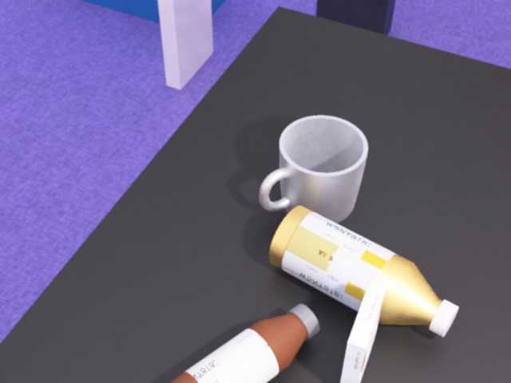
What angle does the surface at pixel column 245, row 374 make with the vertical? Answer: 47°.
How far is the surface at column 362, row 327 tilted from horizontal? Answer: 0°.
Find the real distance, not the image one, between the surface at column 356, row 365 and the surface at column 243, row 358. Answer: 9.3 centimeters.
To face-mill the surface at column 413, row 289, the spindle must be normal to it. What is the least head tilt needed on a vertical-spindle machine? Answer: 30°.
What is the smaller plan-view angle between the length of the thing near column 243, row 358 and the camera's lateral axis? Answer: 39°.
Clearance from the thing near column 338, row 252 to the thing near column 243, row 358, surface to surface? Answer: 2.9 centimeters.
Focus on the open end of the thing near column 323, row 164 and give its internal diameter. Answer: 8.0 centimeters.
